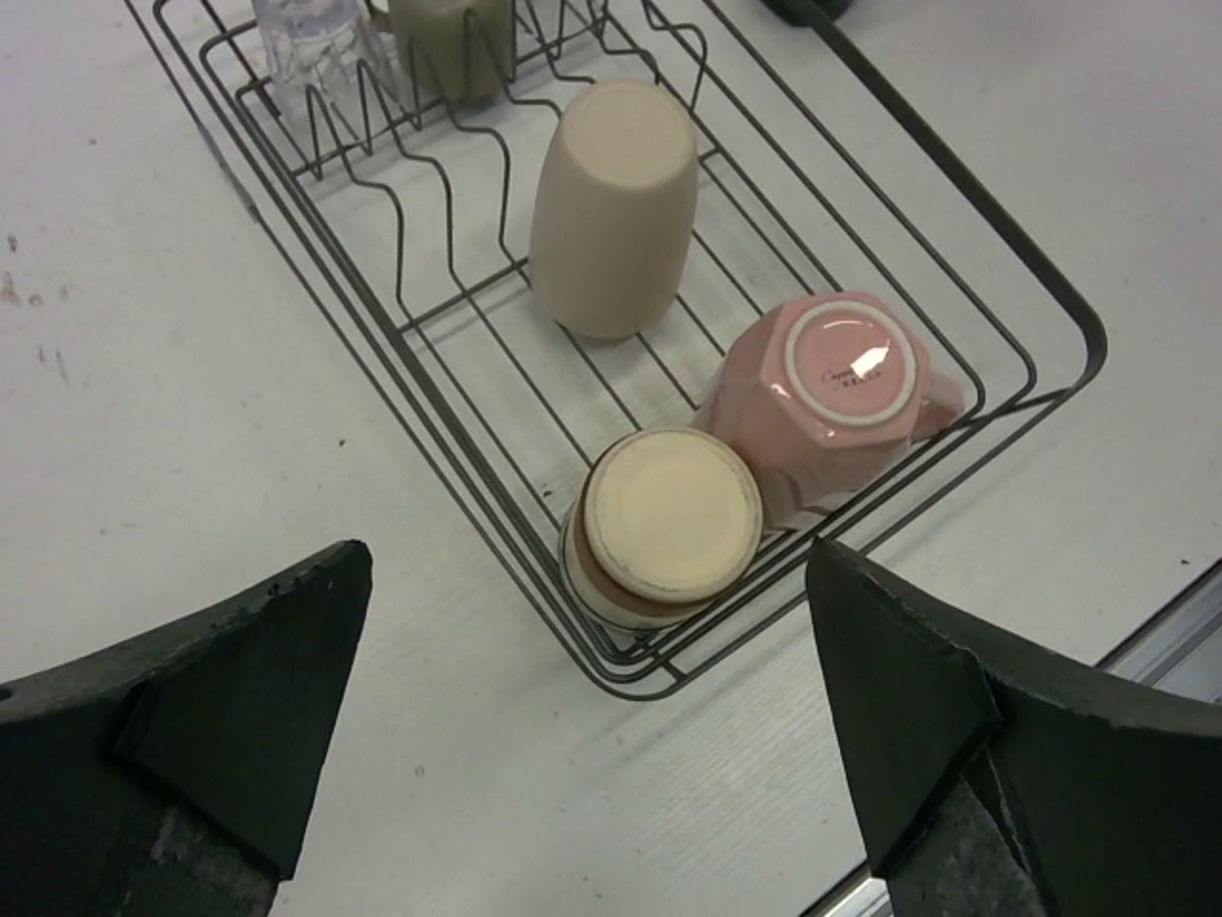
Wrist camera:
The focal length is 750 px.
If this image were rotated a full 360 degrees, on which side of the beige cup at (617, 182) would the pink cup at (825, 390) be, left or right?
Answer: right
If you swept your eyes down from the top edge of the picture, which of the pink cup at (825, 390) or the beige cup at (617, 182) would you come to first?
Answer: the beige cup
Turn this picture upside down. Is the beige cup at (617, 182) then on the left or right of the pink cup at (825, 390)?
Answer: right
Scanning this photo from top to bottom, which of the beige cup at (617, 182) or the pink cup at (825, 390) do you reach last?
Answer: the pink cup
